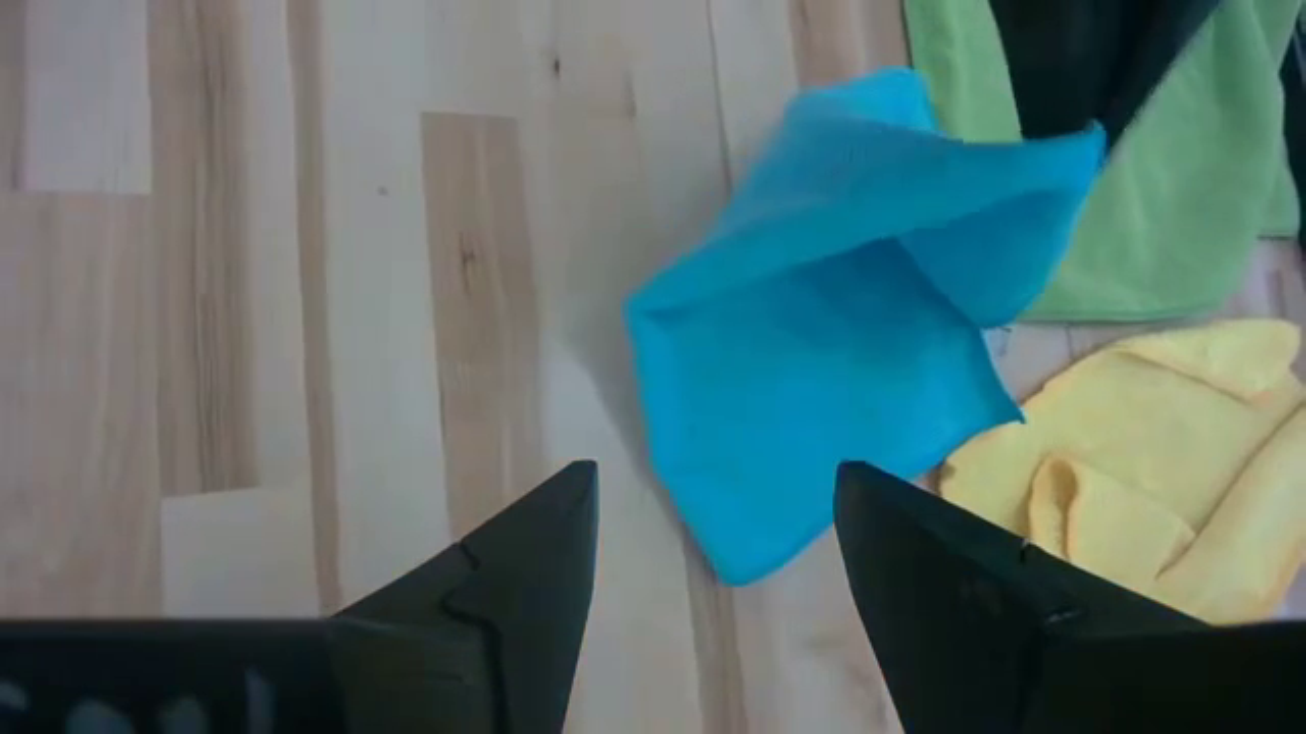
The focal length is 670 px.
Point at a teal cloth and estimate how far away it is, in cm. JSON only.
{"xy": [845, 272], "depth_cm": 30.7}
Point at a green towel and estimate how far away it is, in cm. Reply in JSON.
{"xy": [1194, 194], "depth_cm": 41.0}
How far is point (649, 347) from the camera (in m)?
0.261
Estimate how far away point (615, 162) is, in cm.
28.2
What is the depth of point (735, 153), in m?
0.304
